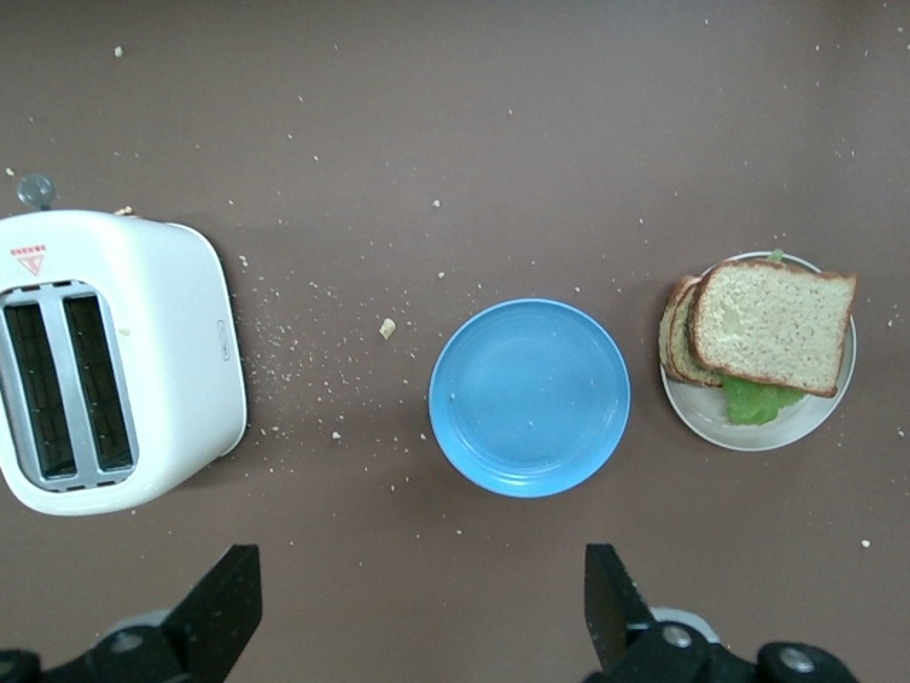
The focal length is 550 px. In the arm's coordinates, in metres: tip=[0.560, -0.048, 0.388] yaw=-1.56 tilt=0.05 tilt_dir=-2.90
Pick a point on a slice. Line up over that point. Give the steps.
Slice: at (769, 320)
Spot straight below the gripper: (445, 359)
Offset right in the image: about 0.294 m
Offset up in the image: about 0.036 m
Image right, in the arm's axes = (cos(yaw), sin(yaw)) = (cos(-1.56), sin(-1.56)) = (0.011, -1.000)
Image up, in the arm's axes = (-sin(yaw), cos(yaw)) = (1.000, 0.011)
Move = offset right * image right + offset up * image up = 0.294 * (0.011, -1.000) + 0.036 * (1.000, 0.011) = (0.039, -0.294) m
New position = tip + move = (0.560, -0.048) + (0.039, -0.294) = (0.599, -0.342) m
Distance to move = sqrt(0.039^2 + (-0.294)^2) = 0.297 m
Lined up to begin with (within 0.02 m)? 0.297 >= 0.02, so no
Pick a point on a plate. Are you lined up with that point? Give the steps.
Plate: at (529, 384)
Spot straight below the gripper: (445, 359)
Offset right in the image: about 0.085 m
Offset up in the image: about -0.030 m
Image right, in the arm's axes = (cos(yaw), sin(yaw)) = (cos(-1.56), sin(-1.56)) = (0.011, -1.000)
Image up, in the arm's axes = (-sin(yaw), cos(yaw)) = (1.000, 0.011)
Move = offset right * image right + offset up * image up = 0.085 * (0.011, -1.000) + (-0.030) * (1.000, 0.011) = (-0.029, -0.085) m
New position = tip + move = (0.560, -0.048) + (-0.029, -0.085) = (0.531, -0.133) m
Distance to move = sqrt((-0.029)^2 + (-0.085)^2) = 0.090 m
Lined up (within 0.02 m)? 0.090 >= 0.02, so no
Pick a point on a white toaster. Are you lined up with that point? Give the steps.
White toaster: at (121, 376)
Spot straight below the gripper: (445, 359)
Offset right in the image: about -0.226 m
Offset up in the image: about 0.014 m, after correcting for the viewing angle (in raw pixels, the point is below the landing spot)
Image right, in the arm's axes = (cos(yaw), sin(yaw)) = (cos(-1.56), sin(-1.56)) = (0.011, -1.000)
Image up, in the arm's axes = (-sin(yaw), cos(yaw)) = (1.000, 0.011)
Move = offset right * image right + offset up * image up = -0.226 * (0.011, -1.000) + 0.014 * (1.000, 0.011) = (0.012, 0.226) m
New position = tip + move = (0.560, -0.048) + (0.012, 0.226) = (0.572, 0.178) m
Distance to move = sqrt(0.012^2 + 0.226^2) = 0.226 m
Lined up (within 0.02 m)? 0.226 >= 0.02, so no
